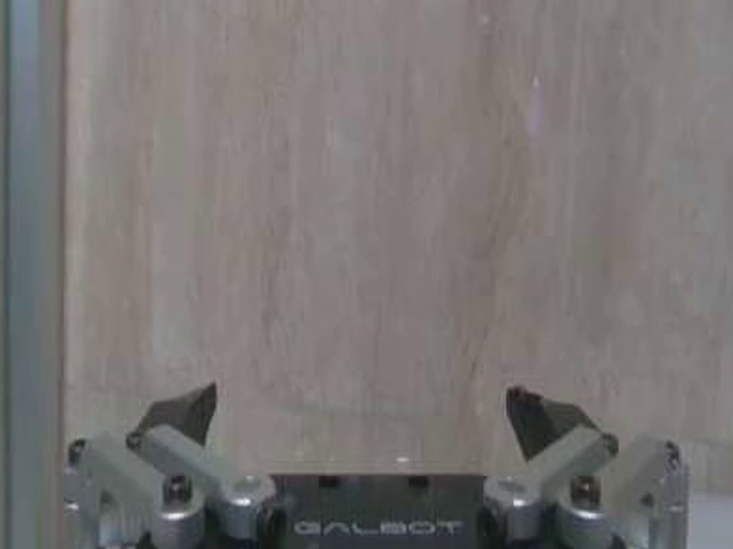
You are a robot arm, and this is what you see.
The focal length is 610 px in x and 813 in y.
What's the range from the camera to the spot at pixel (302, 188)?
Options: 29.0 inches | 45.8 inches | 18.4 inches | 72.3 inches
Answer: 18.4 inches
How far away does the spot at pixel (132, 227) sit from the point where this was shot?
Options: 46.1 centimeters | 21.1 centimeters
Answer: 46.1 centimeters
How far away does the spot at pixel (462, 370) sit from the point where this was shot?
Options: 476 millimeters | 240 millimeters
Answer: 476 millimeters
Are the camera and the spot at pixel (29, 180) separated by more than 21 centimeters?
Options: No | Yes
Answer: Yes
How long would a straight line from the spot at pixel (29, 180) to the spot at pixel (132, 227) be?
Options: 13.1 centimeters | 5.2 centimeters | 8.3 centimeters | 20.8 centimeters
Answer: 8.3 centimeters
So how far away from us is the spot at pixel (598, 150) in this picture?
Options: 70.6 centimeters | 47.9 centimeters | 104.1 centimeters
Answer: 47.9 centimeters
